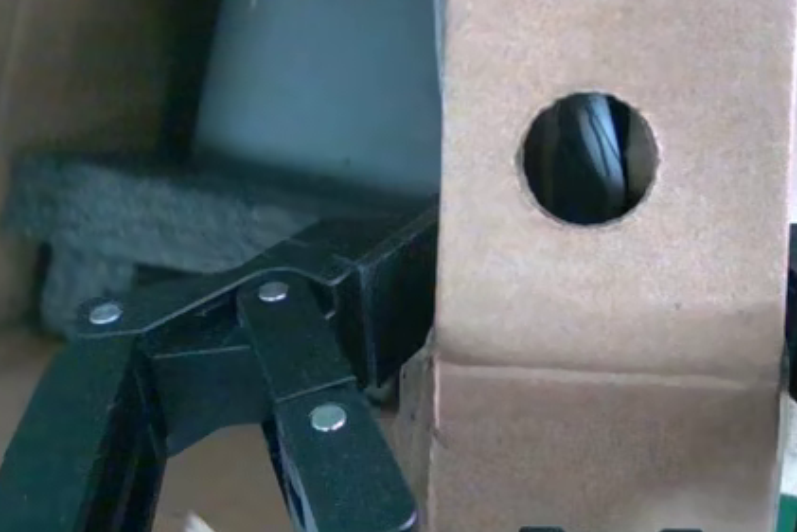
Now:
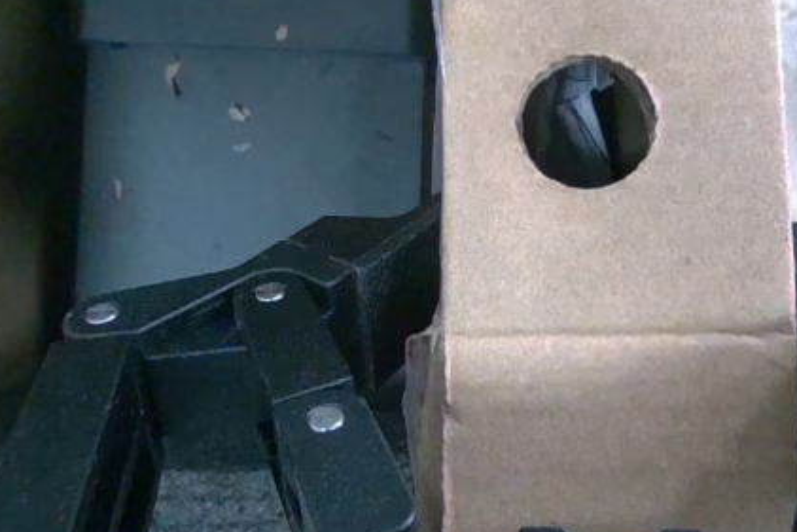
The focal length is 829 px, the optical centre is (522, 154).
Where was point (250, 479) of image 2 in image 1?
hidden
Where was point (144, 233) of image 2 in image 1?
[267, 40]
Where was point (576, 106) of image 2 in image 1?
moved
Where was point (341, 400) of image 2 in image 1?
on the gripper
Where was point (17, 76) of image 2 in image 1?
out of view
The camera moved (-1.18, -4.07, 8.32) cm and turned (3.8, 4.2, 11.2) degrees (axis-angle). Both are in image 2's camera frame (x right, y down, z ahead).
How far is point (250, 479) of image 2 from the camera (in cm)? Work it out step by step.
Match in image 1: hidden, so can't triangulate
Depth ~ 30.9 cm
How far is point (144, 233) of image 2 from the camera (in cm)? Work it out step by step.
Match in image 1: (267, 40)
Lens distortion: small
Without the rotation = (267, 40) rotated by (-3.8, -4.2, -11.2) degrees = (188, 152)
Disparity in y = 152 - 233 = -81 px
Pixels from centre = 152 - 154 = -2 px
Depth = (focal length * move down - pixels from centre * move ahead) / disparity = (829 * (-4.07) - (-2) * 8.32) / (-81) = (-3374.03 - (-16.64)) / (-81) = -3357.39 / (-81) = 41.4 cm
